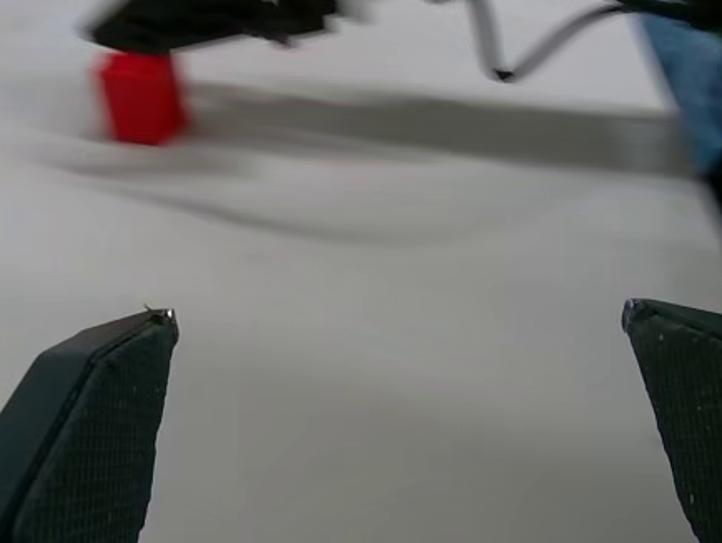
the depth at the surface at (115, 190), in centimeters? About 27.4 centimeters
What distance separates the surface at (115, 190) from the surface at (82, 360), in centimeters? About 21.8 centimeters
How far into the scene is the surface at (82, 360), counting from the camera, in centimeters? About 7.3 centimeters
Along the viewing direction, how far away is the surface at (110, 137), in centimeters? About 30.9 centimeters
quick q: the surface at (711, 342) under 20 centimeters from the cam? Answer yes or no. Yes
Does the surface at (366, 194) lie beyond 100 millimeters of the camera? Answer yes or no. Yes
